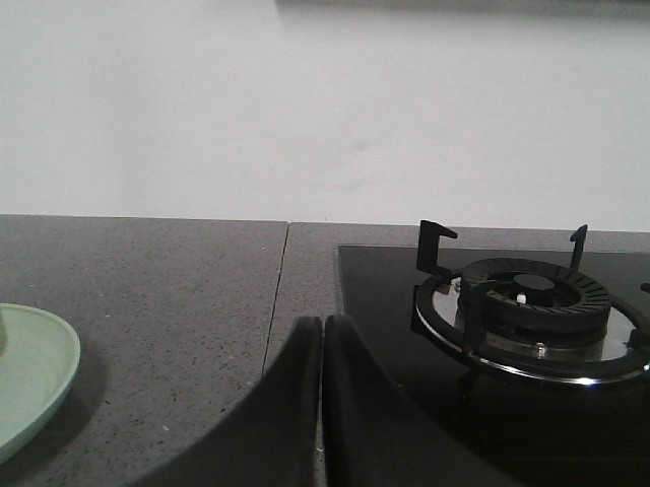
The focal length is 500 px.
Is it the case that the green plate near (36, 376) is closer to the camera than pixel (324, 121)? Reply YES or NO. YES
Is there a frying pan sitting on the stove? No, there is no frying pan on the stove.
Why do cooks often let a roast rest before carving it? So it keeps its juices
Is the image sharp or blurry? Mostly sharp
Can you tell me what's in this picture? A black gas stove burner is set in a speckled grey countertop, with part of a pale green dish at the left and a plain white wall behind.
Distance from camera: which is greater, the gas burner near (528, 305) or pixel (158, 168)? pixel (158, 168)
